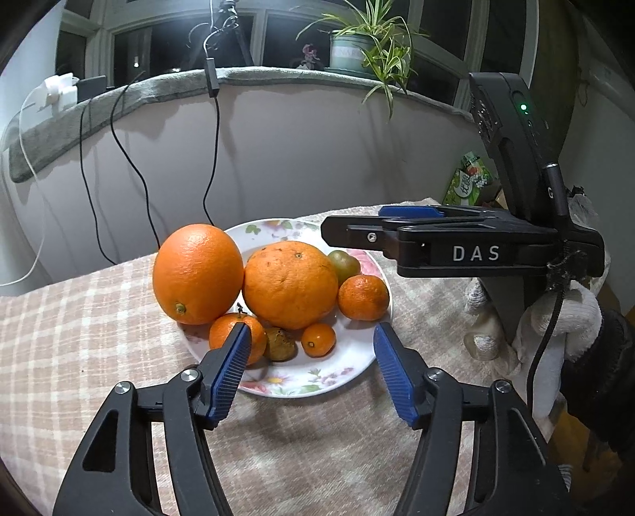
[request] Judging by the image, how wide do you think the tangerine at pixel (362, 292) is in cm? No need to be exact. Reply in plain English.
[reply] The physical width of the tangerine at pixel (362, 292) comes out to 4 centimeters.
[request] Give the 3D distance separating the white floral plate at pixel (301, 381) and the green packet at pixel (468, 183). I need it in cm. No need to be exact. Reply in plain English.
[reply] The vector from the white floral plate at pixel (301, 381) to the green packet at pixel (468, 183) has a length of 80 centimeters.
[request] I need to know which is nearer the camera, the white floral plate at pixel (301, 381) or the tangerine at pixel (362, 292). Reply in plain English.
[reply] Of the white floral plate at pixel (301, 381) and the tangerine at pixel (362, 292), the lower depth value goes to the white floral plate.
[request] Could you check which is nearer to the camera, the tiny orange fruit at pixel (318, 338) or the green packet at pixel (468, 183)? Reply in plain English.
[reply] For the tiny orange fruit at pixel (318, 338) versus the green packet at pixel (468, 183), closer to the camera is the tiny orange fruit.
